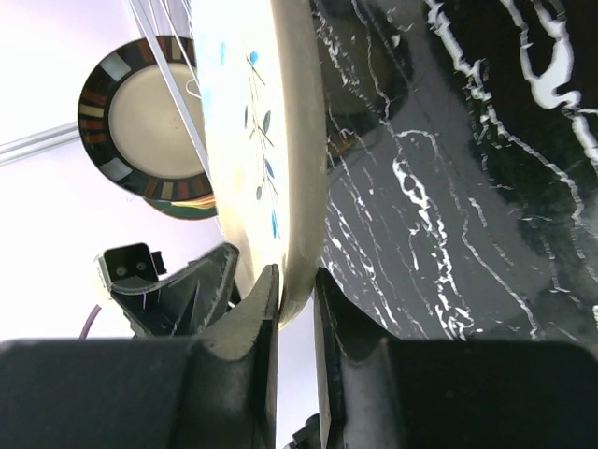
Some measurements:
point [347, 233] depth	43.0 cm
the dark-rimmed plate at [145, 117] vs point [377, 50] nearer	point [377, 50]
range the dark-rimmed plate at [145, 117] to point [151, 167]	7.2 cm
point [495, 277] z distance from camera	22.3 cm
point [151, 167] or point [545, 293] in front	point [545, 293]
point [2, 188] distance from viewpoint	79.0 cm
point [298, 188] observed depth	11.0 cm
